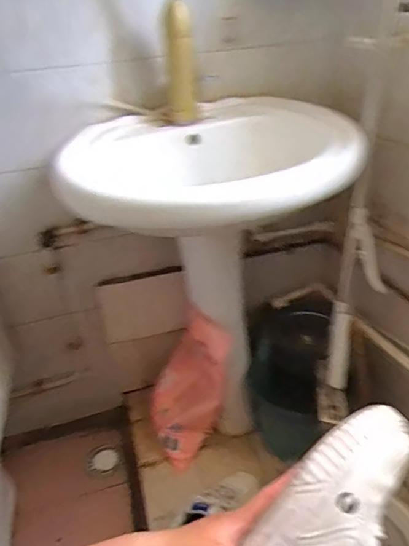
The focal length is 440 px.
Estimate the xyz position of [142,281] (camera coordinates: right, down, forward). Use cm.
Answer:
(-16.6, 2.4, 116.9)

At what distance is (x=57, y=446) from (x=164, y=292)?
0.558 metres

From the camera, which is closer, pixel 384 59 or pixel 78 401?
pixel 384 59

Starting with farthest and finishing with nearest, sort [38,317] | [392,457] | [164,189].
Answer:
[38,317]
[164,189]
[392,457]

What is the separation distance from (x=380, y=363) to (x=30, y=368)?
90.3 cm

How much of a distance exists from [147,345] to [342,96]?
918mm

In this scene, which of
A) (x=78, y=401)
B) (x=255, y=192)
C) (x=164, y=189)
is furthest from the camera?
(x=78, y=401)

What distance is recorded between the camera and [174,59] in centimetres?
88.9

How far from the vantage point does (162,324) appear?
1232 millimetres

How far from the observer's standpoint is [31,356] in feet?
3.894

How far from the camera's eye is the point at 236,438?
1.139 metres

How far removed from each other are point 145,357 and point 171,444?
0.269 metres

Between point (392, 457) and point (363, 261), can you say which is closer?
point (392, 457)

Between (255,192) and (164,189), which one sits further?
(164,189)

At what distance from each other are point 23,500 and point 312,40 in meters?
1.379

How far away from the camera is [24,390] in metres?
1.216

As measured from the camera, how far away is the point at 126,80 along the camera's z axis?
972mm

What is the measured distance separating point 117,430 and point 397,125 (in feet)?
3.612

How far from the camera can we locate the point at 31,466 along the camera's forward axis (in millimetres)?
1195

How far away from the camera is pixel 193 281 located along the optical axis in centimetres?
135.7

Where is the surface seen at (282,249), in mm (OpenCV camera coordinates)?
(216, -66, 1213)

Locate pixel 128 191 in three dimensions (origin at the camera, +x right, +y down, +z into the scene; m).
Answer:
(-0.174, -0.187, 0.999)

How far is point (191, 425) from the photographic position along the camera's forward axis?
1.115 metres
